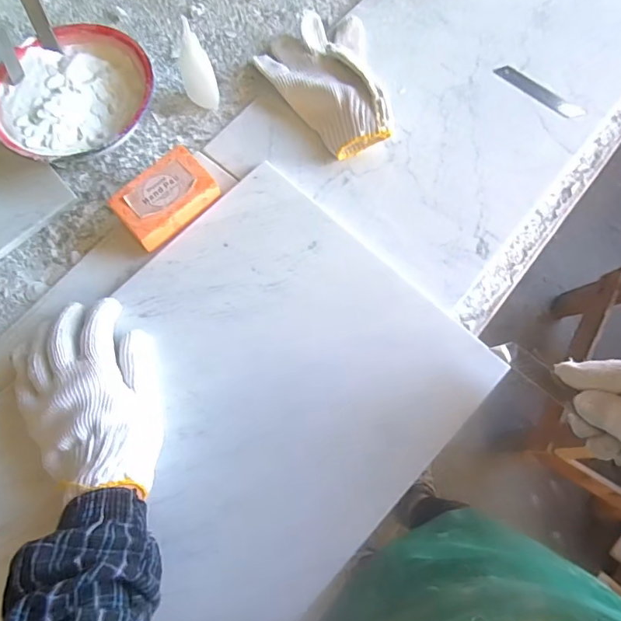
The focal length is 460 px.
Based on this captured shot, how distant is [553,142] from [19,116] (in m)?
0.542

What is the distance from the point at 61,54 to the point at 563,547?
1.329 meters

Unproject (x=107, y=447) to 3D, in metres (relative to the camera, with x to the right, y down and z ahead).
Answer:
(-0.151, 0.102, 0.335)

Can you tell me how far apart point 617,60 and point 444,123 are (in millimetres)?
215

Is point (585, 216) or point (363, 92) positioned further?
point (585, 216)

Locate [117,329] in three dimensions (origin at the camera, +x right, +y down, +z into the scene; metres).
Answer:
(-0.168, 0.017, 0.390)

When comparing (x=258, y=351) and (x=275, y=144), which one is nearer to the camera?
(x=258, y=351)

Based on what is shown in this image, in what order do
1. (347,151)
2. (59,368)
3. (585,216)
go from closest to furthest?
(59,368)
(347,151)
(585,216)

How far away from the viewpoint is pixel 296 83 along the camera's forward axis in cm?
47.2

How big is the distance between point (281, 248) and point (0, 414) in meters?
0.289

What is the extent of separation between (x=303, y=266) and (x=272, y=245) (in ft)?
0.120

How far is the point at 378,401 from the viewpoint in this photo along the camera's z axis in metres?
0.397

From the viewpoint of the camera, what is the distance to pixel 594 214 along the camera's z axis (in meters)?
1.321

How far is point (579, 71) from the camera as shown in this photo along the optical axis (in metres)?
0.511

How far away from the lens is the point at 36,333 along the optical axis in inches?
15.32

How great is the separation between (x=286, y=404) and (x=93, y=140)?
0.325 m

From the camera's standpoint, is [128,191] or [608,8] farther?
[608,8]

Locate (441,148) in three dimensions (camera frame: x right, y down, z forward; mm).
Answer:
(136, -169, 480)

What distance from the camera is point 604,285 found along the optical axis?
3.472ft

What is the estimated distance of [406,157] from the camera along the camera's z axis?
475mm

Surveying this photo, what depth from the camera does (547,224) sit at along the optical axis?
470 millimetres

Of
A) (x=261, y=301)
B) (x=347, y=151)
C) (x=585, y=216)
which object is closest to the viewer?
(x=261, y=301)

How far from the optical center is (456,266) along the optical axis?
44.2 centimetres
